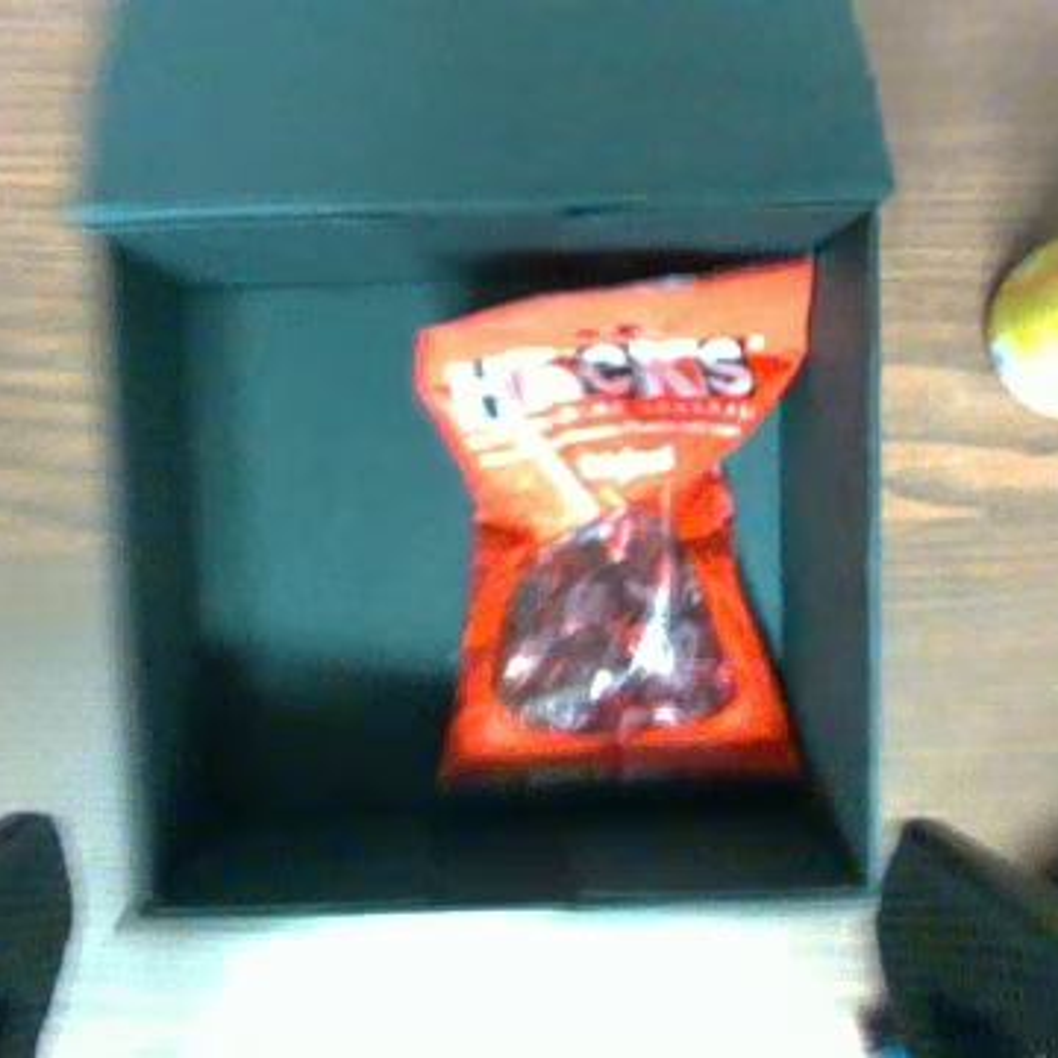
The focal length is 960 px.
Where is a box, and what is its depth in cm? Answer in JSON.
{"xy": [389, 163], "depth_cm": 23.3}
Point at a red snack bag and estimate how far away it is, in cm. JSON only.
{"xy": [598, 392], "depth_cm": 26.6}
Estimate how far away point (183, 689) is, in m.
0.293
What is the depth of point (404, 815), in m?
0.315
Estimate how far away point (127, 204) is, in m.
0.229
